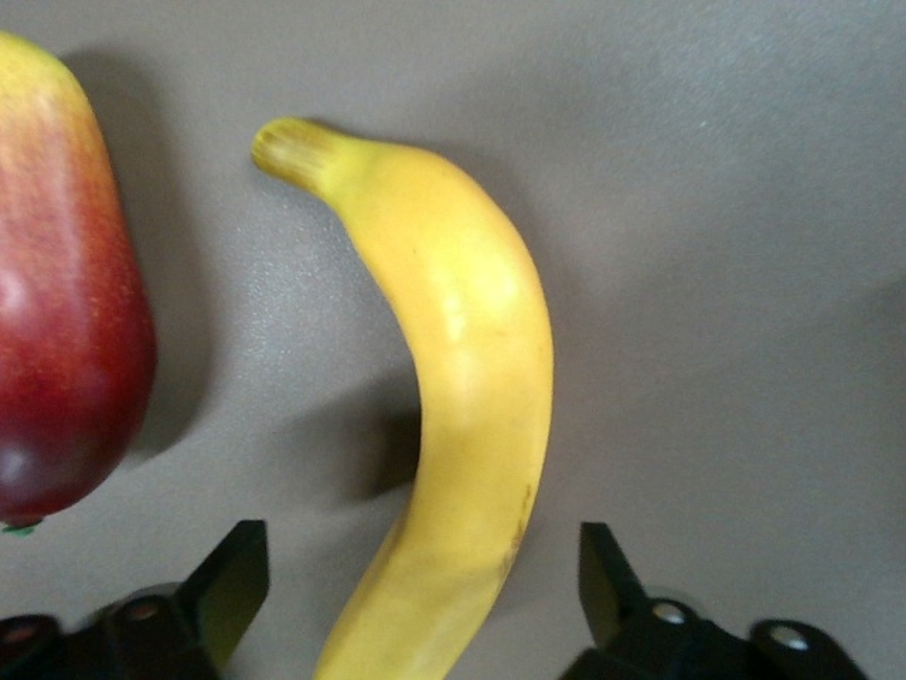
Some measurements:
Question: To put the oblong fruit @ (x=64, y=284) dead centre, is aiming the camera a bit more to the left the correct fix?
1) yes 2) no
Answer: 1

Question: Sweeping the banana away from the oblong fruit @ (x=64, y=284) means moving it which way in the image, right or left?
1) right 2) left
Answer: 1

